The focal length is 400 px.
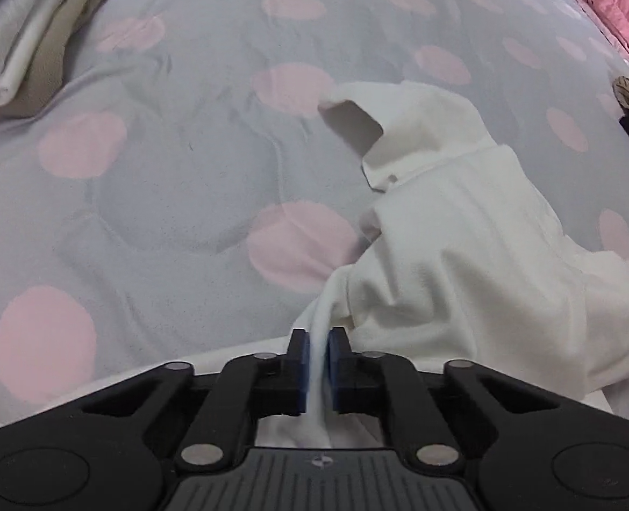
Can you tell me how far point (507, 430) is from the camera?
64 millimetres

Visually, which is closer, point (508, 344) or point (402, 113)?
point (508, 344)

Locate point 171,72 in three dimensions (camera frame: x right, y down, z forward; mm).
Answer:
(-122, -154, 302)

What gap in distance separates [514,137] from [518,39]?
25.5cm

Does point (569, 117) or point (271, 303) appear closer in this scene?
point (271, 303)

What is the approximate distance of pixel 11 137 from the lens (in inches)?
9.53

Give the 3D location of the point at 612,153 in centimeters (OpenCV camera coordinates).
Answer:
(37.9, -12.8, 40.1)

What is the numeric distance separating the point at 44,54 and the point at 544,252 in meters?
0.368

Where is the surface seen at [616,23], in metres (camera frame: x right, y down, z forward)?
(0.715, -0.544, 0.633)

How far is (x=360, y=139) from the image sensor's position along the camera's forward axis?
305 mm

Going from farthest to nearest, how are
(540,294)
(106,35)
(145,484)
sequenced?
(106,35) > (540,294) > (145,484)

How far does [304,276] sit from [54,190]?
0.599 feet

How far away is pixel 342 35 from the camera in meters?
0.372

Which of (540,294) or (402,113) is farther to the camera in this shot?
(402,113)

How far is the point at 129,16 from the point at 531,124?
1.454 feet

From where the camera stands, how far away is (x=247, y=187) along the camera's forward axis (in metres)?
0.265

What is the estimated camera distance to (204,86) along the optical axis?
0.301 m

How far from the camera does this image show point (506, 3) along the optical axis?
547 mm

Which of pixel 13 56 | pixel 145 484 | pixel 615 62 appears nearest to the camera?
pixel 145 484

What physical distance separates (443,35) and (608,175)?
26.2cm

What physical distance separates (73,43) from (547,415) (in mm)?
434

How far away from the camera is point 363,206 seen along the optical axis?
0.277 meters

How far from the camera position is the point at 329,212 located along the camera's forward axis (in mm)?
269
